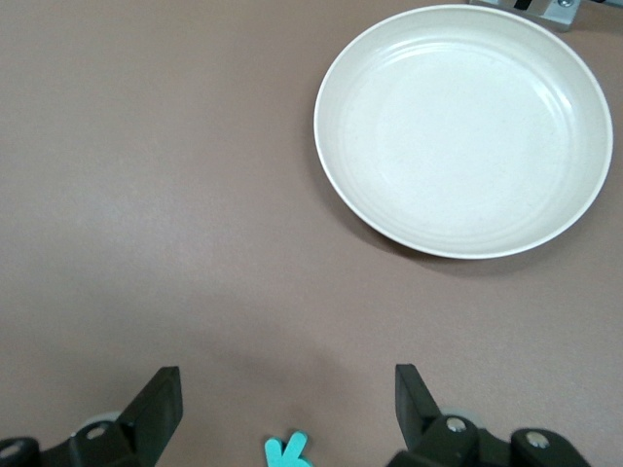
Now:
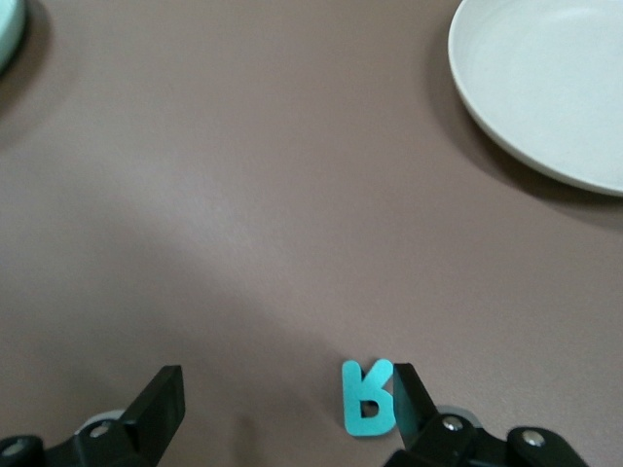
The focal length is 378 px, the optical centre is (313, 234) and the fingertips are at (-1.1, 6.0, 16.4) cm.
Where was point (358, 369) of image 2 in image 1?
[278, 445]
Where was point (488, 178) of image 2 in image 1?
[364, 244]
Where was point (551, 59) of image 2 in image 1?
[411, 119]
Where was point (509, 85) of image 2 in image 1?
[378, 151]
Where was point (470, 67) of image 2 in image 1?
[342, 138]
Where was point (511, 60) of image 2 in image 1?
[378, 124]
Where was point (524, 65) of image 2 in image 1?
[389, 128]
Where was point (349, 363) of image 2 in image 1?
[270, 441]
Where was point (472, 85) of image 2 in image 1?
[346, 157]
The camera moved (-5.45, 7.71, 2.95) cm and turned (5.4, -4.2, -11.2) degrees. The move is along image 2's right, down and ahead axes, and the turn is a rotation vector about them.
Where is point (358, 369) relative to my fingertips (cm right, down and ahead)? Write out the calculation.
Match in image 1: (278, 445)
Lens distortion: small
Without the rotation = (278, 445) rotated by (-5.4, 4.2, 11.2) degrees = (259, 483)
Parallax in y = 483 - 369 = 114 px
Pixels from centre = 483 - 234 = 249 px
Depth = (focal length * move down - pixels from centre * move ahead) / parallax = (378 * 7.71 - 249 * 2.95) / 114 = (2914.38 - 734.55) / 114 = 2179.83 / 114 = 19.1 cm
Right of the camera = (x - centre x) * depth / focal length = (358 - 313) * 19.1 / 378 = 2.3 cm
Down from the camera = (y - centre y) * depth / focal length = (369 - 234) * 19.1 / 378 = 6.8 cm
From the fingertips = (right, down, depth) - fingertips = (2.3, 6.8, 19.1) - (-1.1, 6.0, 16.4) = (3.4, 0.8, 2.7) cm
Between the fingers? no
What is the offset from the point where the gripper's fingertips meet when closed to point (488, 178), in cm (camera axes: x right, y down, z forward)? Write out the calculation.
Match in image 1: (364, 244)
Lens distortion: small
Without the rotation = (364, 244) rotated by (-5.4, 4.2, 11.2) degrees = (386, 293)
Parallax in y = 293 - 178 = 115 px
Pixels from centre = 293 - 234 = 59 px
Depth = (focal length * move down - pixels from centre * move ahead) / parallax = (378 * 7.71 - 59 * 2.95) / 115 = (2914.38 - 174.05) / 115 = 2740.33 / 115 = 23.8 cm
Right of the camera = (x - centre x) * depth / focal length = (488 - 313) * 23.8 / 378 = 11.0 cm
Down from the camera = (y - centre y) * depth / focal length = (178 - 234) * 23.8 / 378 = -3.5 cm
From the fingertips = (right, down, depth) - fingertips = (11.0, -3.5, 23.8) - (-1.1, 6.0, 16.4) = (12.1, -9.5, 7.4) cm
Between the fingers? no
